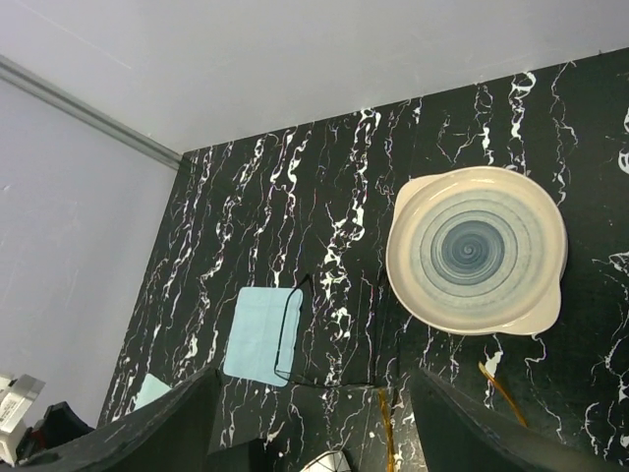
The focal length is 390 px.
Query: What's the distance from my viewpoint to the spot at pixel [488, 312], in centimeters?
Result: Approximately 35.5 cm
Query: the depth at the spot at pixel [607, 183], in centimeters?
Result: Approximately 34.3 cm
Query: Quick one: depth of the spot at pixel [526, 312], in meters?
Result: Approximately 0.333 m
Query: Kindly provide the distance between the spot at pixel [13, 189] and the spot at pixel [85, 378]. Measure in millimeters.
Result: Approximately 847 mm
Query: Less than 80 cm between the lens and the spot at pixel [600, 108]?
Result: Yes
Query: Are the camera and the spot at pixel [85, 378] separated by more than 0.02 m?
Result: Yes
